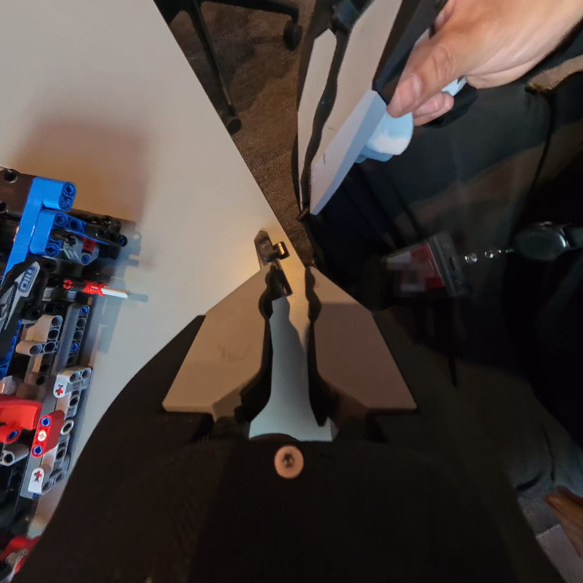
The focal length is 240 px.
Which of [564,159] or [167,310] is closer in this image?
[167,310]

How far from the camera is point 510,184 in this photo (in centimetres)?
22.4

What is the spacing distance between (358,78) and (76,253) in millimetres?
181

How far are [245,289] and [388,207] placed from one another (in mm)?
182

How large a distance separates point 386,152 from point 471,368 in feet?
0.671

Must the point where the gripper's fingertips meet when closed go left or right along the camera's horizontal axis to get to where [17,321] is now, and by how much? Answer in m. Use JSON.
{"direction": "left", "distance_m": 0.127}

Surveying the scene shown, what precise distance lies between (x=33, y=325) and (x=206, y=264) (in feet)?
0.347

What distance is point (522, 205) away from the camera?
0.221 meters

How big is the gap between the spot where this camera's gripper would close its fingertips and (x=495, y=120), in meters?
0.256

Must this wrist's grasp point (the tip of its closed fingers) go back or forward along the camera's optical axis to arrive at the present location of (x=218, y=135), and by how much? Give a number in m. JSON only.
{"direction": "forward", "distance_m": 0.019}

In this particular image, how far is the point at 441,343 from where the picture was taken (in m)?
0.235

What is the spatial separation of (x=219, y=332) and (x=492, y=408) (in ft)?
0.877

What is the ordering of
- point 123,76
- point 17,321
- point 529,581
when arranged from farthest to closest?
point 123,76
point 17,321
point 529,581

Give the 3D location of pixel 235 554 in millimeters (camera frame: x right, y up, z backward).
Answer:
(-9, -42, -39)

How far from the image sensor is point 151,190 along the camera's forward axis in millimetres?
170

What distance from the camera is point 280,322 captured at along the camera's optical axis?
0.528 ft

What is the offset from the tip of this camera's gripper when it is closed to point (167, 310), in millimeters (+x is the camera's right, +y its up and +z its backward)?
(-83, -28, -12)

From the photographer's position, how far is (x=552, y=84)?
580mm

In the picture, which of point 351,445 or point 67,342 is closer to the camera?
point 351,445

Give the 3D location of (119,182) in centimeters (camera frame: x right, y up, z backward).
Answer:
(-12.0, 7.6, -17.1)

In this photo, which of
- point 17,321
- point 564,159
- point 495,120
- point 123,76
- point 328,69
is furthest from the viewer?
point 495,120

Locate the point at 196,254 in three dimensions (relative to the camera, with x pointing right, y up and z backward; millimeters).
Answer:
(-65, 25, -166)

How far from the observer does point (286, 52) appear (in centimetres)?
90.1

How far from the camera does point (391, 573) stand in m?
0.038

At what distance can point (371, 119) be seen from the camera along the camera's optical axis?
0.123 m

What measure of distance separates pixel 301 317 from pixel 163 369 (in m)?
0.098
